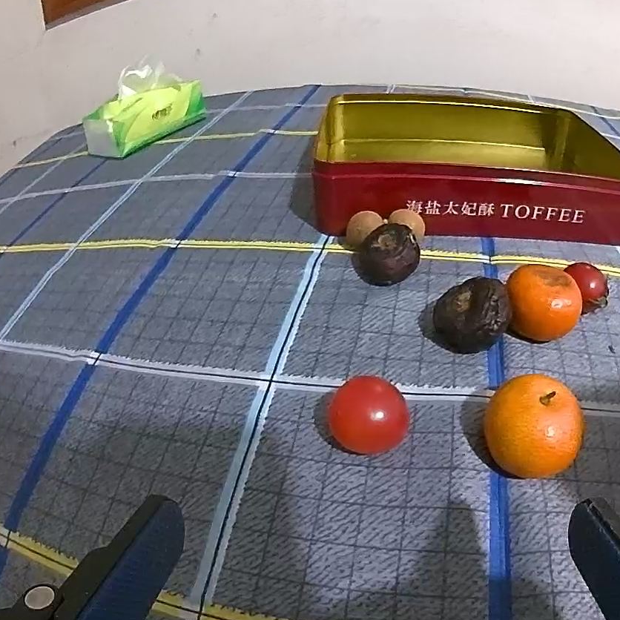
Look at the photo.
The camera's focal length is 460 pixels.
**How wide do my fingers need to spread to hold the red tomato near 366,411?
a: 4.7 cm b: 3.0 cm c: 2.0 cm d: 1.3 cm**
b

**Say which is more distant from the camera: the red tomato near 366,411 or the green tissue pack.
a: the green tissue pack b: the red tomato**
a

